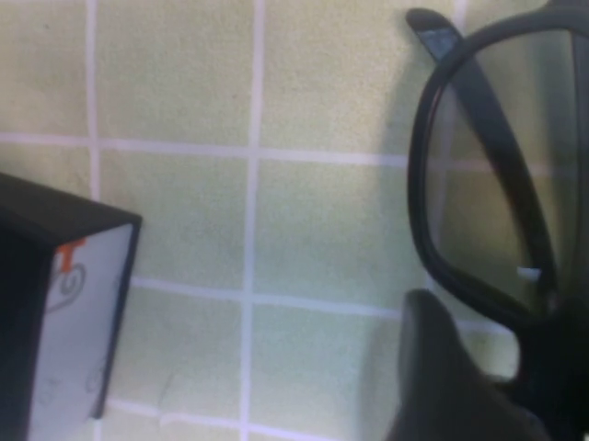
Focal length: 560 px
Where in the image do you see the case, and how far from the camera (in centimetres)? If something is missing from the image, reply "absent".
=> 77,304, 14.4 centimeters
